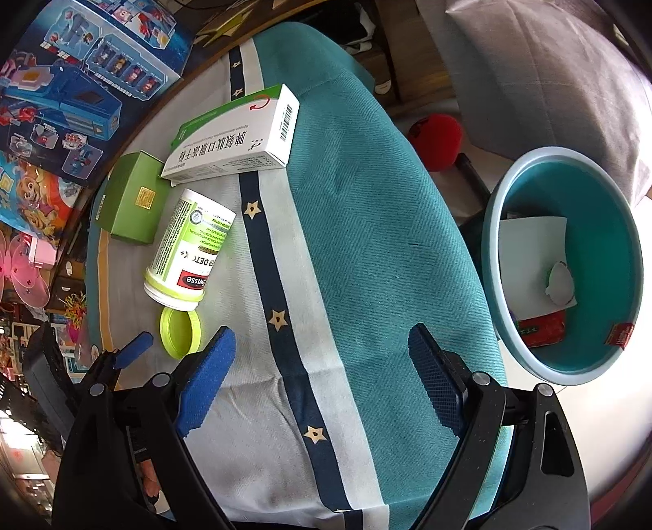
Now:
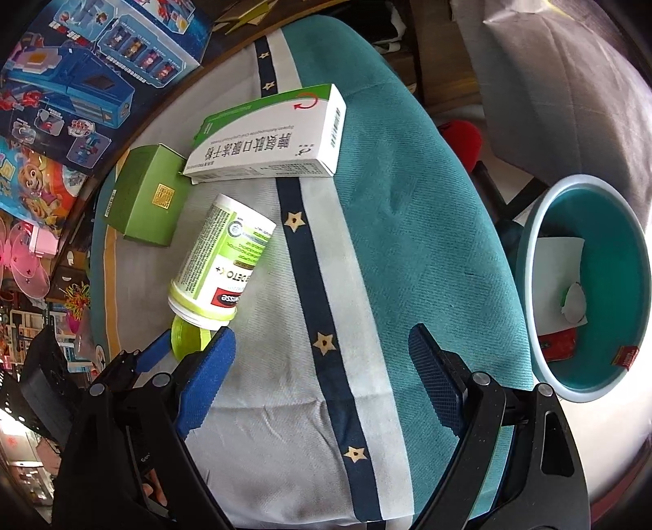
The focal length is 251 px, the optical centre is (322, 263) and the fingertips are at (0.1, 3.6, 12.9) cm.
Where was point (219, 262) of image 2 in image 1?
[183, 246]
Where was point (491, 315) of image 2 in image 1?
[440, 285]
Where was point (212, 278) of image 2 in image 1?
[177, 261]
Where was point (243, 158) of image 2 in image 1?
[208, 157]
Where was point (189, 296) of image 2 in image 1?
[159, 279]
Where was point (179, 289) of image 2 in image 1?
[151, 273]
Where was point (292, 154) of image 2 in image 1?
[246, 149]
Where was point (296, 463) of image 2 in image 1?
[263, 444]
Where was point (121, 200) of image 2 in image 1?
[109, 204]
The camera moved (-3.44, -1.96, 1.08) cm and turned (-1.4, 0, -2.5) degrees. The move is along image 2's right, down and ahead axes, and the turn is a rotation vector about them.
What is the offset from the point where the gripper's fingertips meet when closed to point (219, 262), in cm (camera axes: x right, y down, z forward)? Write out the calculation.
In image 1: (183, 246)
Lens distortion: too large to triangulate
Estimated depth ≈ 15.1 cm
Right of the camera ≈ -6.6 cm
Down from the camera ≈ -0.1 cm
From the fingertips = (right, down, depth) - fingertips = (-6.6, -0.1, 15.1) - (0.1, 3.6, 12.9) = (-6.7, -3.7, 2.2) cm
Would the fingertips close on that exact spot? no
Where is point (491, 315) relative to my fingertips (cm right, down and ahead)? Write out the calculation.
In image 1: (440, 285)
Lens distortion: too large to triangulate
Estimated depth ≈ 12.7 cm
Right of the camera ≈ 10.4 cm
Down from the camera ≈ 3.3 cm
From the fingertips = (right, down, depth) - fingertips = (10.4, 3.3, 12.7) - (0.1, 3.6, 12.9) = (10.3, -0.3, -0.2) cm
Would the fingertips close on that exact spot? no
